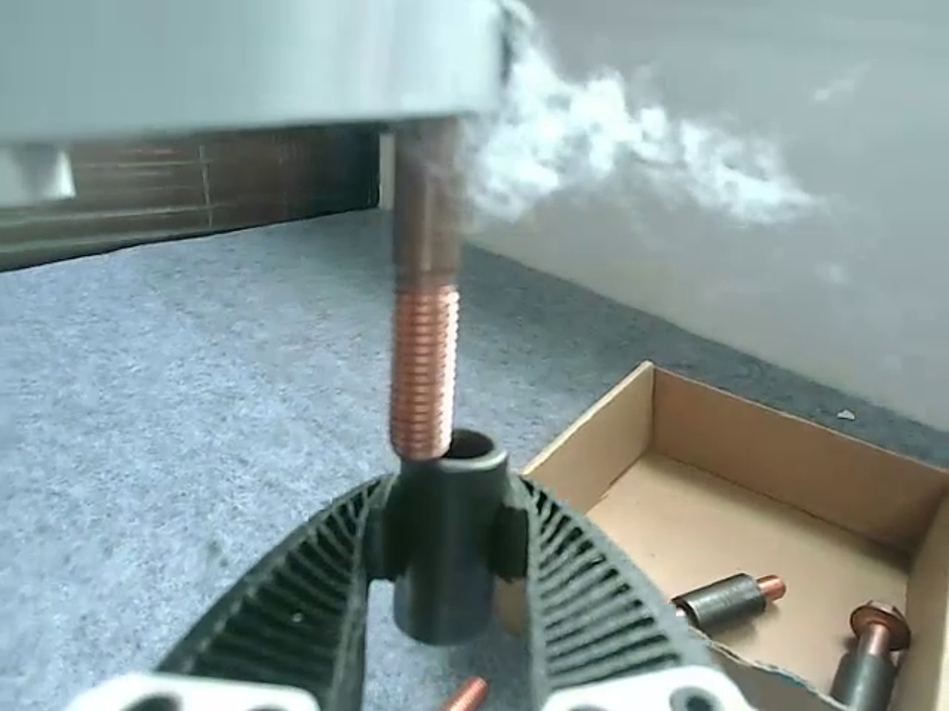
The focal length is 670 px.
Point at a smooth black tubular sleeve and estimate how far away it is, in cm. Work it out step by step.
Pixel: (447, 499)
Opposite edges: (429, 643), (454, 433)
Apparent size = √((454 − 429)² + (643 − 433)²) = 211 px
Real size ≈ 3.7 cm
Depth = focal length × real size ÷ apparent size = 670 × 3.7 ÷ 211 = 11.7 cm
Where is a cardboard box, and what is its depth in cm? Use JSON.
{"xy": [709, 485], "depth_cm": 34.9}
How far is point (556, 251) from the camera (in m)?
0.60
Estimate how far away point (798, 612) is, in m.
0.28
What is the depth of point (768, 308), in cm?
47.5
